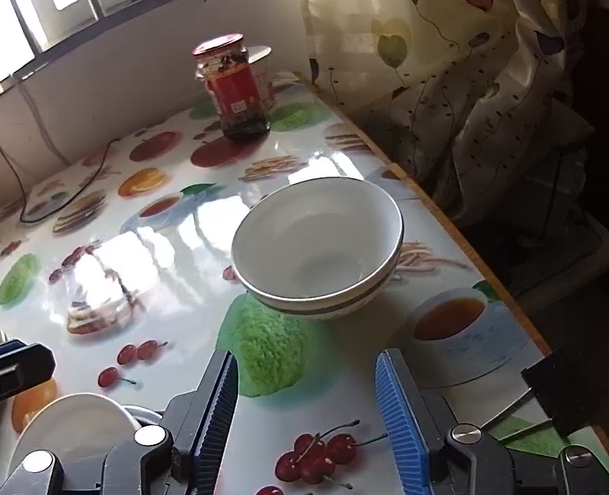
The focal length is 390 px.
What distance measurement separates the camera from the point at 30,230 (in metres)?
0.501

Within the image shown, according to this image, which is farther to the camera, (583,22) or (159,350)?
(583,22)

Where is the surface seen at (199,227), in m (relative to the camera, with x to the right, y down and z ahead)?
(-0.104, -0.021, 0.380)

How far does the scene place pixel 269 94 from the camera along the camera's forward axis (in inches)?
21.46

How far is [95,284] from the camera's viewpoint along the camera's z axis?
0.358 meters

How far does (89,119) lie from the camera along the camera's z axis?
2.045ft

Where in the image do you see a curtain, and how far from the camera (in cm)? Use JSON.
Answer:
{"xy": [431, 18], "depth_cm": 47.9}

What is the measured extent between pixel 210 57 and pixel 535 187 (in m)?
0.538

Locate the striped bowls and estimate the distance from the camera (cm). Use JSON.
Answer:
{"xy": [317, 246], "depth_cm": 28.2}

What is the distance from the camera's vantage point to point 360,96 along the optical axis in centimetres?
57.4

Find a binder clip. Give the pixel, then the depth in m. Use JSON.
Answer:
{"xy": [558, 392], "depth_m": 0.182}

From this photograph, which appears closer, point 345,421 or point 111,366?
point 345,421

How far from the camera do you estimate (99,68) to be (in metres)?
0.575

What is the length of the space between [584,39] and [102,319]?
0.992 meters

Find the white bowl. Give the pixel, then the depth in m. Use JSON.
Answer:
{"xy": [76, 430], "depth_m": 0.176}

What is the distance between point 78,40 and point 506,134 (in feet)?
2.329

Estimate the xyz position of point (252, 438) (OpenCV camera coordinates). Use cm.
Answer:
(-3.2, 11.6, 21.5)

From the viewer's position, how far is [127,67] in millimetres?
591

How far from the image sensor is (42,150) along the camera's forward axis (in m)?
0.623

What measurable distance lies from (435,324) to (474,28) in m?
0.471

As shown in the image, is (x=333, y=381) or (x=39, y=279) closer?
(x=333, y=381)
